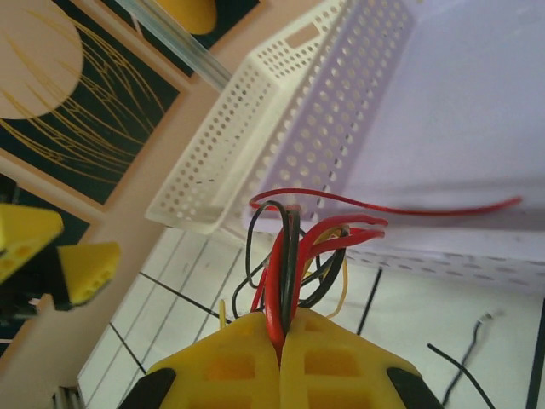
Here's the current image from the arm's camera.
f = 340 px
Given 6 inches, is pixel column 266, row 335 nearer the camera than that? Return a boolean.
True
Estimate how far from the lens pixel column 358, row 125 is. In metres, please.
0.337 metres
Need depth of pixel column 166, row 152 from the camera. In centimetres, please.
74.7 centimetres
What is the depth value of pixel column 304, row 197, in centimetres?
29.3 centimetres
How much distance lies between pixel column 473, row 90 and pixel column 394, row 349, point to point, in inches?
8.3 inches
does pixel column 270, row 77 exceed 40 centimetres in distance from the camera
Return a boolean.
True
